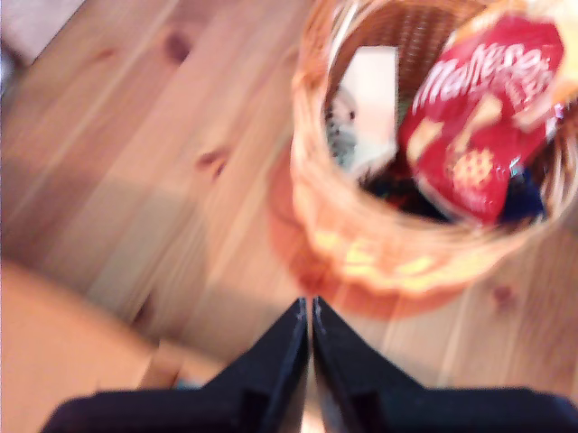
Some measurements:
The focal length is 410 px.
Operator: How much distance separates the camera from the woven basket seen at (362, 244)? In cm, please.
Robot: 27.3cm
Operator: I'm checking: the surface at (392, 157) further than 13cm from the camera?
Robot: Yes
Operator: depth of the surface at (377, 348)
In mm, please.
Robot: 318mm
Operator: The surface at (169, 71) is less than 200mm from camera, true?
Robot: No
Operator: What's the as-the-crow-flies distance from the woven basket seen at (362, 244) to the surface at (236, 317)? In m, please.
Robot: 0.124m
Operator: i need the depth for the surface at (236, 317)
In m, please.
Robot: 0.329m
